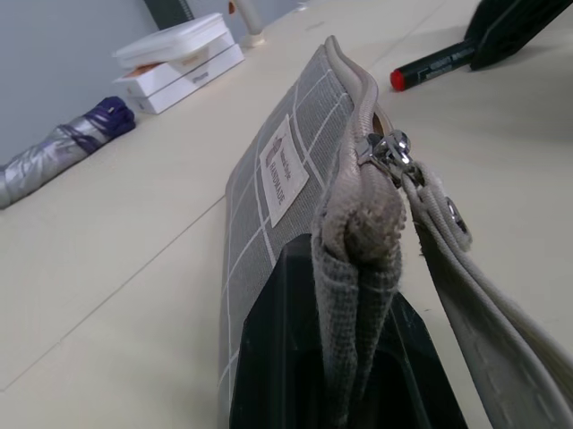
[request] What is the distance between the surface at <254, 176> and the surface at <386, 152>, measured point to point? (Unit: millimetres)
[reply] 108 millimetres
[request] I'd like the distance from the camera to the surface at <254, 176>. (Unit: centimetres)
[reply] 17.9 centimetres
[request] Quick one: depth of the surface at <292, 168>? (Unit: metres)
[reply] 0.144 metres
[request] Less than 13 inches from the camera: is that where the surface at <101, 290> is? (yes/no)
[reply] yes
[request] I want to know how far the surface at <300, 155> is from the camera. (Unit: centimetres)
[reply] 14.2 centimetres
